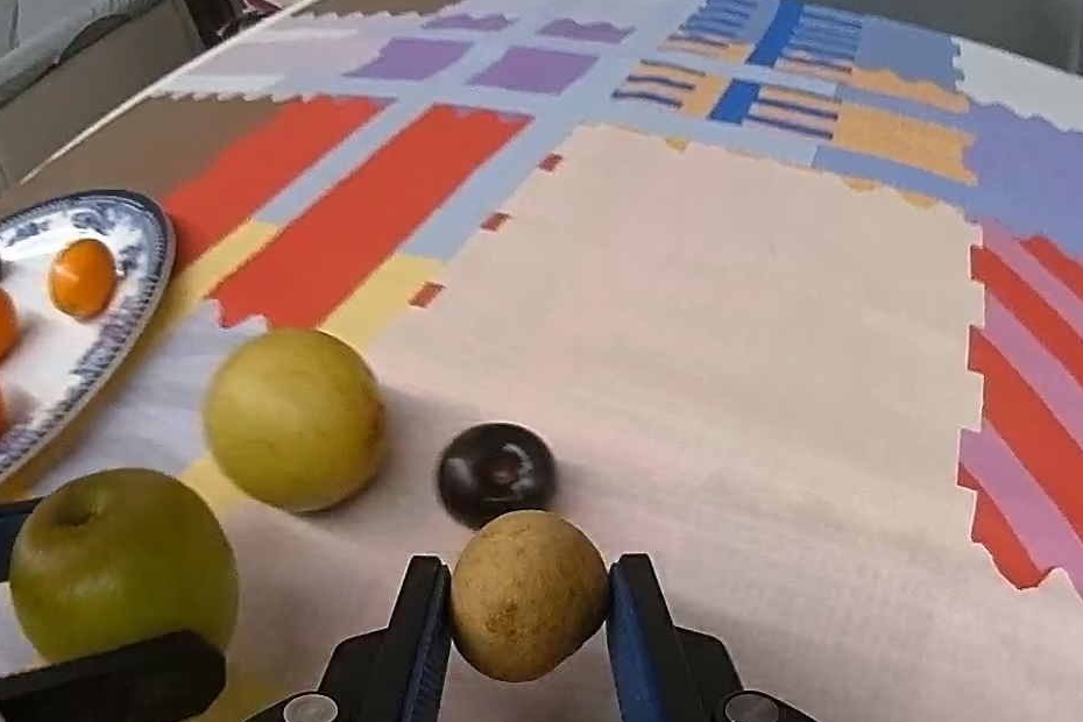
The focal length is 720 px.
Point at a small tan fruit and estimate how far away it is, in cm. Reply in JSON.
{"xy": [526, 578], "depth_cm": 10.4}
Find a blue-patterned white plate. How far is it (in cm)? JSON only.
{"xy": [61, 356], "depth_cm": 24.4}
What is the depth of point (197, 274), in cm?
27.9
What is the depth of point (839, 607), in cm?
15.9
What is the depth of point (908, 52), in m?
0.392
